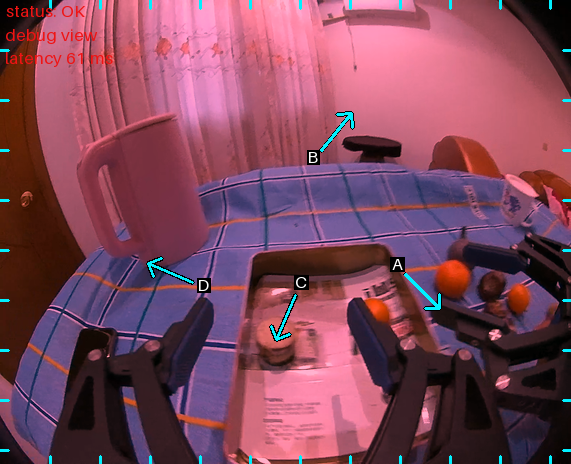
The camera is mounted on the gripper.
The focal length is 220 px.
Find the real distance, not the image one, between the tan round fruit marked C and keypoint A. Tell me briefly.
~12.1 cm
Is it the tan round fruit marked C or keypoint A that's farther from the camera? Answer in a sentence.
The more distant is the tan round fruit marked C.
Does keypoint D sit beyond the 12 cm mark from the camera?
yes
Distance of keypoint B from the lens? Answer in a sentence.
Its depth is about 209.2 cm.
